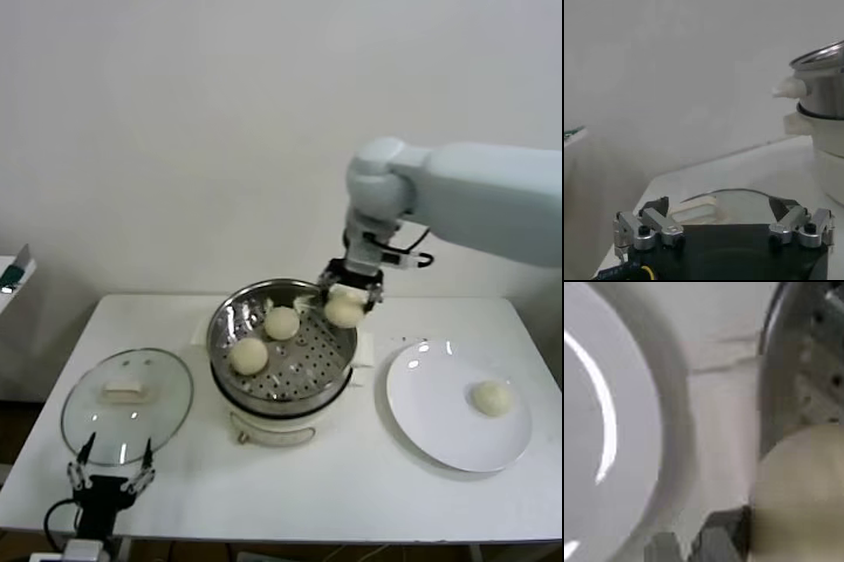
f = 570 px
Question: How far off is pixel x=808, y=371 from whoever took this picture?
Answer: 14in

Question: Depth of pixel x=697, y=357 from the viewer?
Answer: 20in

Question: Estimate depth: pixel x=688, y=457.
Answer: 21in

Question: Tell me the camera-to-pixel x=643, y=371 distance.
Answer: 20in

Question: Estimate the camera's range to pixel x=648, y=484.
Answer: 21in

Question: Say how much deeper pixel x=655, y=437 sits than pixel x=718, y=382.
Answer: 8in

